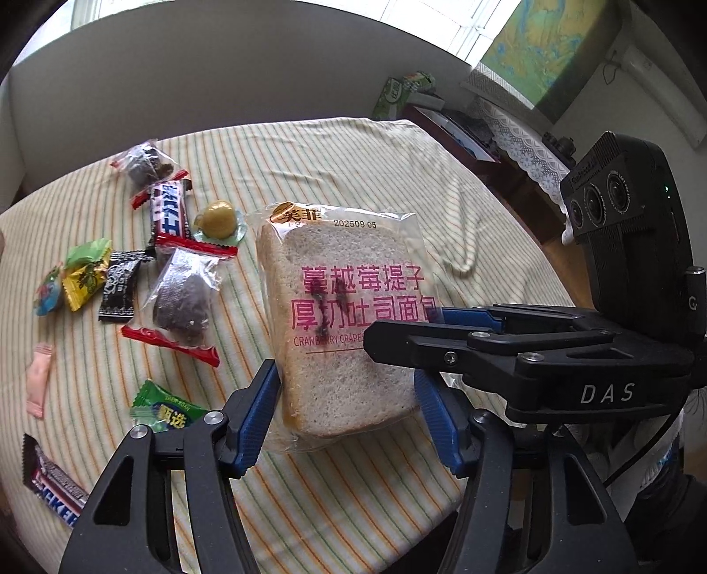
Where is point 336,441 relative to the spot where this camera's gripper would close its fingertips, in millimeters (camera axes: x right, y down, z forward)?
(-6, 45, 1)

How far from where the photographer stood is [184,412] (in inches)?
4.30

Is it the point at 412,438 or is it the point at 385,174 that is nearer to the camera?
the point at 412,438

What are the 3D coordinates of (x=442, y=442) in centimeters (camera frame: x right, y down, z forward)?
(3.0, 4.8, 7.5)

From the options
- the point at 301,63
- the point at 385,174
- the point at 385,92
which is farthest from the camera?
the point at 385,92

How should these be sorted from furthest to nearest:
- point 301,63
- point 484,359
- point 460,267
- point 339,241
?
point 301,63
point 460,267
point 339,241
point 484,359

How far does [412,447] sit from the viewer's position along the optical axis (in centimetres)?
14.1

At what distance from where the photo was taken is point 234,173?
215 millimetres

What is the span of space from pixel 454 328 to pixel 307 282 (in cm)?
6.2

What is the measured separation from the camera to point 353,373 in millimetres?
109

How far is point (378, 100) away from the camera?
0.757m

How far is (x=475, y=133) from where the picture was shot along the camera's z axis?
84.9 centimetres

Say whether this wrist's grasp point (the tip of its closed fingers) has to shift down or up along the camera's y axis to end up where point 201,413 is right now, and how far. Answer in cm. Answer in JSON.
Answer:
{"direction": "down", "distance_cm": 2.6}

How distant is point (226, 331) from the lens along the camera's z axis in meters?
0.146

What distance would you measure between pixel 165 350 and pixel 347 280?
0.364 feet

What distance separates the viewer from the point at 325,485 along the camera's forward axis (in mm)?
117

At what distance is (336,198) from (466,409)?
0.207 m

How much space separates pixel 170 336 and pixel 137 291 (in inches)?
2.50

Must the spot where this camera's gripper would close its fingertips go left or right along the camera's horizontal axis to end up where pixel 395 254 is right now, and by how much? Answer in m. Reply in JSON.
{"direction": "right", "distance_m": 0.024}

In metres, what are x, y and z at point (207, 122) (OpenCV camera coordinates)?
(-0.369, -0.448, 0.535)

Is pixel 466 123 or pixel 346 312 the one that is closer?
pixel 346 312

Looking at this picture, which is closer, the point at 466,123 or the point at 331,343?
the point at 331,343

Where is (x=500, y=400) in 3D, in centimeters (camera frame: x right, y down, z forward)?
(12.0, 8.4, 17.8)

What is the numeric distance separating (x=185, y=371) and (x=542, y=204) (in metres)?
1.540

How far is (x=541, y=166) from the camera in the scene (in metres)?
0.817

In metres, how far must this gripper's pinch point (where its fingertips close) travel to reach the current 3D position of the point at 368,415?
0.031

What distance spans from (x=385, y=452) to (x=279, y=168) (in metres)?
0.250
